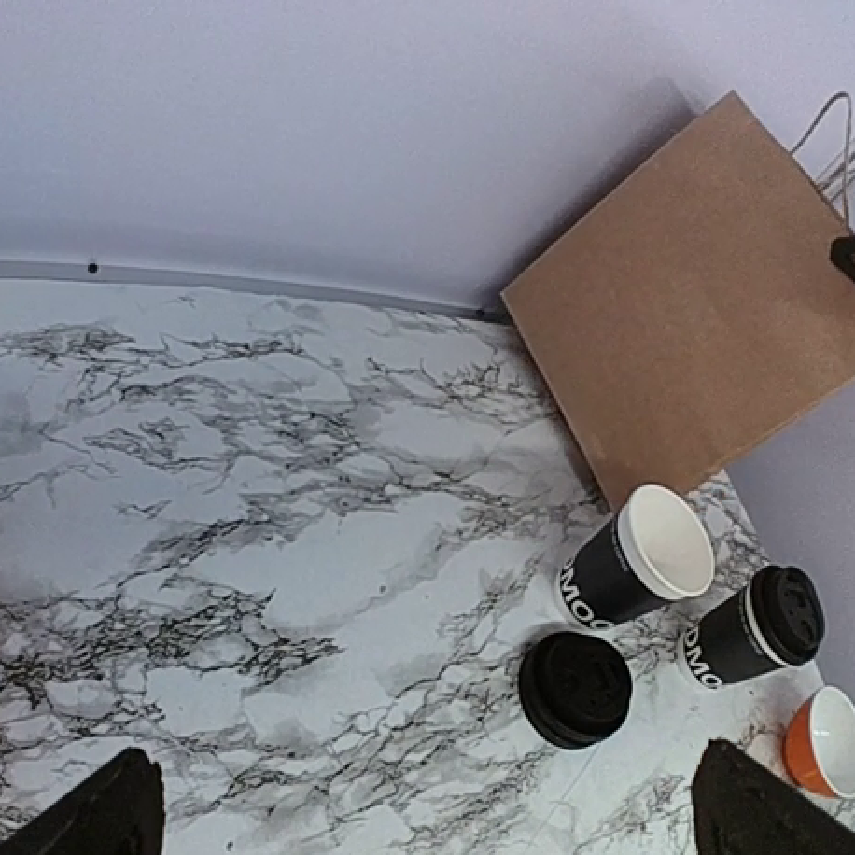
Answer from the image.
Which appears later when sweeping across the photo from right to left, the black lid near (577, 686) or the black cup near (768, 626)?
the black lid
Would the black cup have to move rightward in the picture to reach its centre?
no
Which side of the gripper, from the camera's view, would a correct description put the black lid on, right or left?
right
